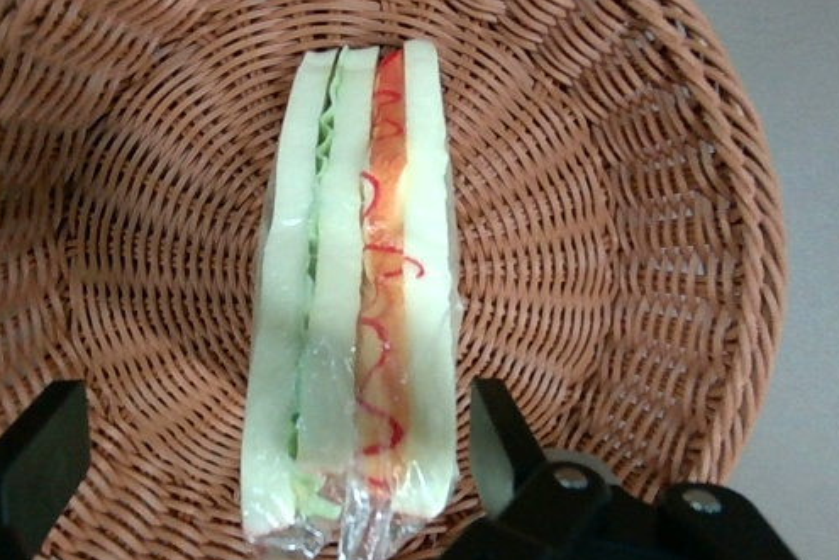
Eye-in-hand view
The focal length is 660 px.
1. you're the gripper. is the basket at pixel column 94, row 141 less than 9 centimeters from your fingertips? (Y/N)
N
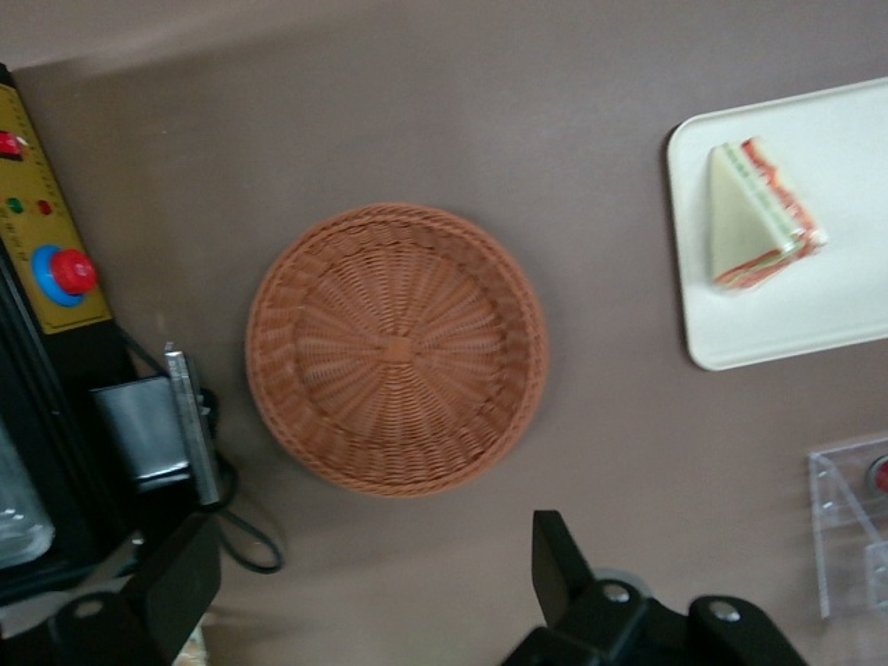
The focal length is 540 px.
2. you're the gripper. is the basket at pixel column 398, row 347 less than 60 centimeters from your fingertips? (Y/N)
Y
